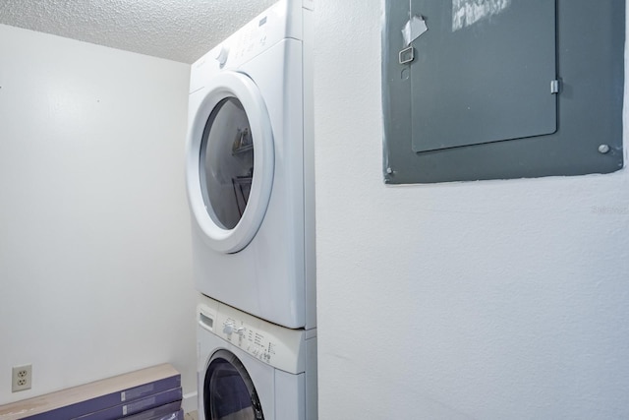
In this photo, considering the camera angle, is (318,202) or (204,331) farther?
(204,331)

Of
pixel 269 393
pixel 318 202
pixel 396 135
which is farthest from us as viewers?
pixel 269 393

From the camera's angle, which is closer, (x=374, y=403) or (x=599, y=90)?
(x=599, y=90)

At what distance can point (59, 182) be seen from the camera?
1.89 meters

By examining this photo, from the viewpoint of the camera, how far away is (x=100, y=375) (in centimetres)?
201

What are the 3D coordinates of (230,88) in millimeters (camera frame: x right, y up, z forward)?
(-262, 380, 1153)

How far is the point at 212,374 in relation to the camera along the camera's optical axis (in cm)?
143

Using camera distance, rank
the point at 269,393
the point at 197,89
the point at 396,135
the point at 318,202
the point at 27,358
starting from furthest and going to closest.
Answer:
1. the point at 27,358
2. the point at 197,89
3. the point at 269,393
4. the point at 318,202
5. the point at 396,135

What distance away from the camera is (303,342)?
1.03 meters

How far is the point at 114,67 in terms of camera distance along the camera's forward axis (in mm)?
2033

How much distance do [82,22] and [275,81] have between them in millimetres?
1293

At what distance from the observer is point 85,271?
1.96 metres

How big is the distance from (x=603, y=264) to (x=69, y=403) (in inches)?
84.6

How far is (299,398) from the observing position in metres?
1.01

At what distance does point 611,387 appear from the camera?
1.50 feet

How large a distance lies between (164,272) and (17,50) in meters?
1.33

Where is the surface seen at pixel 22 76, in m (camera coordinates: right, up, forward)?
(-1.42, 0.65, 1.79)

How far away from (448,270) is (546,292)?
15 cm

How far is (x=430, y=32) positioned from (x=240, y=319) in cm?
100

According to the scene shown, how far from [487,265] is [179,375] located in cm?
196

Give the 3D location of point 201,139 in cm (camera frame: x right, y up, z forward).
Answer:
(-42, 27, 140)

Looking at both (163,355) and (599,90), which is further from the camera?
(163,355)

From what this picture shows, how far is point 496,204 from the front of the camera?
21.9 inches
